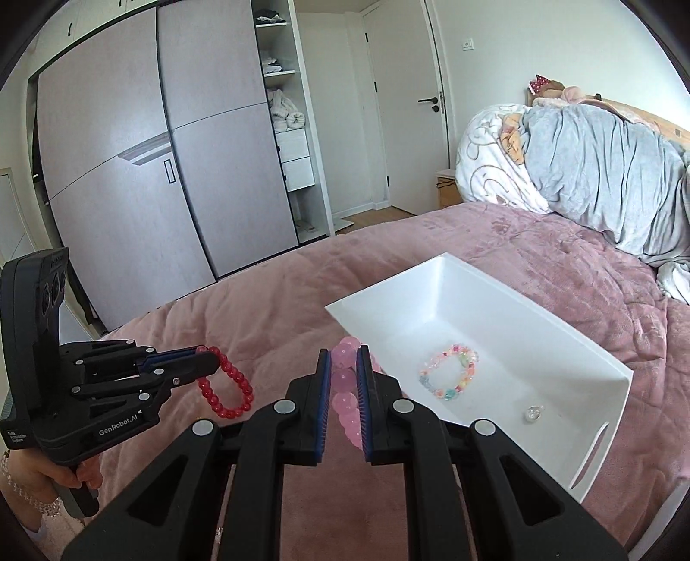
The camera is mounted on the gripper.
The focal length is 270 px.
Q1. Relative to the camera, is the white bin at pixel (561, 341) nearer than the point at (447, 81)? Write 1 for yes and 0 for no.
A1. 1

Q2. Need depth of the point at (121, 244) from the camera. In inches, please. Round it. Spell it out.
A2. Forty-four inches.

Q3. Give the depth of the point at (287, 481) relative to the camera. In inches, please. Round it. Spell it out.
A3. Eight inches.

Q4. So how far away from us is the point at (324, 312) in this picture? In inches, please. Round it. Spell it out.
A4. Sixteen inches.

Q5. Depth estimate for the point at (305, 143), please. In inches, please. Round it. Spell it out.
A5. Sixty inches.

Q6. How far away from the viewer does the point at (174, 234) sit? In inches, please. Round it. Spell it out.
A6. Fifty inches.

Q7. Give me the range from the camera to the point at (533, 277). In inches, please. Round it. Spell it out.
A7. Seventeen inches.

